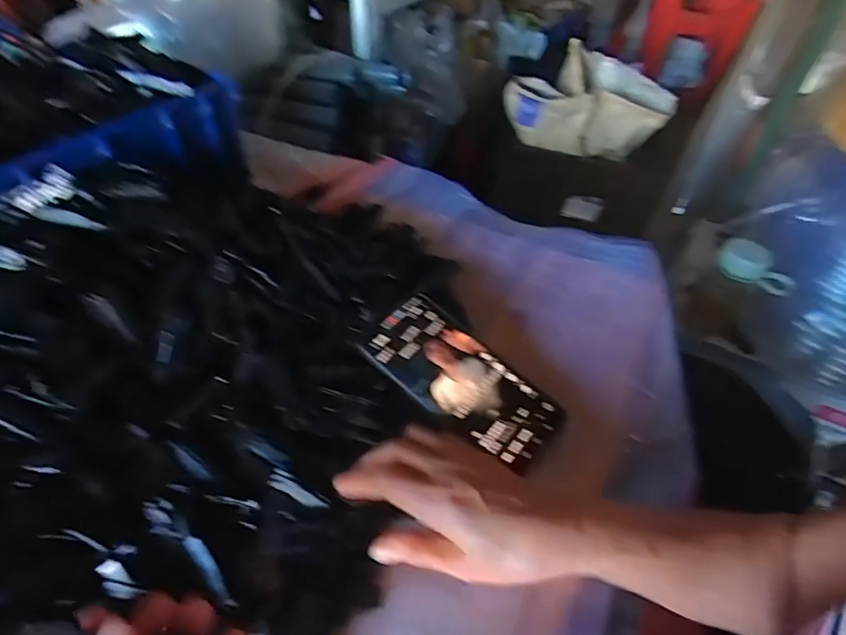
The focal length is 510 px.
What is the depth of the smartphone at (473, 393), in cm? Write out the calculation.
Edge pixels: (380, 319), (539, 455)
Physical size across the line of sight ≈ 16.7 cm
Size in pixels = sqrt((539 - 380)^2 + (455 - 319)^2) = 209 px
Depth = focal length * physical size / size in pixels = 510 * 16.7 / 209 = 40.8 cm
